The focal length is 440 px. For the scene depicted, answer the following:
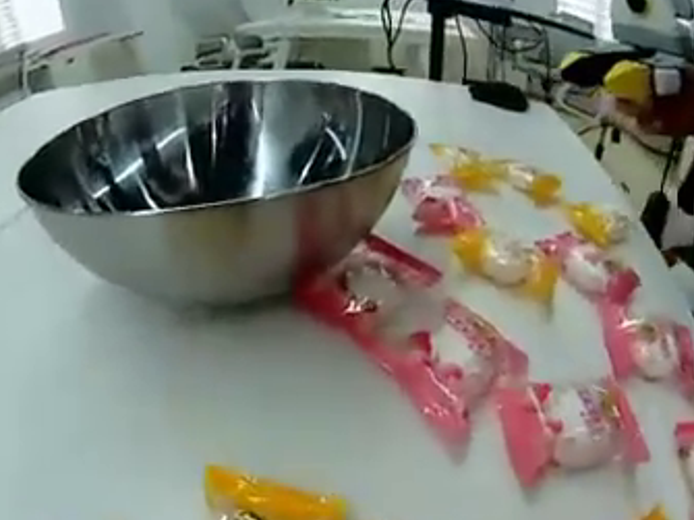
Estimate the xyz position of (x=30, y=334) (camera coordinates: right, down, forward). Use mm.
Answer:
(-177, 38, 196)

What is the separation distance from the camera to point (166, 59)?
3.73 m

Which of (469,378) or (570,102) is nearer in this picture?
(469,378)

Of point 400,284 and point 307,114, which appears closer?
point 400,284

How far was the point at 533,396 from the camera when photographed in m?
0.17

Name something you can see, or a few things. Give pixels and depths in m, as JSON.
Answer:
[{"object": "stand", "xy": [438, 40], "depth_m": 0.977}, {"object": "steel bowl", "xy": [191, 245], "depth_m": 0.140}]

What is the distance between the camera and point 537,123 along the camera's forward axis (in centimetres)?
57.8

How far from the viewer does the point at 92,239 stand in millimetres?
136

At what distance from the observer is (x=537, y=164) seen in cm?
43.2

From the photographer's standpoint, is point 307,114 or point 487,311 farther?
point 307,114

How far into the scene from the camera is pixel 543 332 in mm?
222

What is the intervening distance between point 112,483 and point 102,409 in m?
0.04

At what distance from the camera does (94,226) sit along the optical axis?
130 millimetres

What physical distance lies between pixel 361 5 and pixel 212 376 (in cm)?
483.2

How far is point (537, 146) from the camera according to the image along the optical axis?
0.48 meters

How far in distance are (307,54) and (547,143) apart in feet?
7.86

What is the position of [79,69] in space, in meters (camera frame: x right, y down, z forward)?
(-1.693, -1.383, 2.364)

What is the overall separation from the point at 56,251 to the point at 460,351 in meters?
0.27
